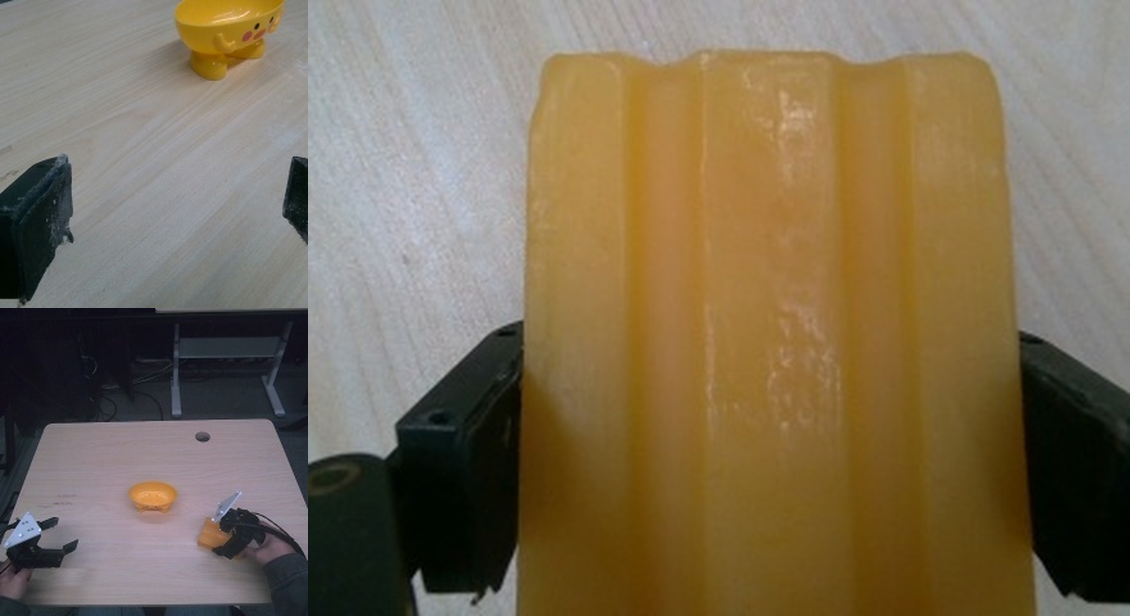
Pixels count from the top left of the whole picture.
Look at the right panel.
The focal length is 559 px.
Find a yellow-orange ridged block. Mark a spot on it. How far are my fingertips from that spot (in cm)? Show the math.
Where the fingertips would meet: pixel (746, 350), depth ≈ 11.2 cm
Yellow-orange ridged block: pixel (764, 319), depth ≈ 7.2 cm
Forward = object depth − fingertip depth = 7.2 − 11.2 = -4.0 cm
Right of the fingertips ≈ -0.1 cm
Down from the fingertips ≈ -0.7 cm
Distance = √(forward² + right² + down²) = √((-4.0)² + (-0.1)² + (-0.7)²) = 4.1 cm
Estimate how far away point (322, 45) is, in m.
0.114
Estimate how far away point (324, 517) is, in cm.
5.6
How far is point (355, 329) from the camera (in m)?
0.109
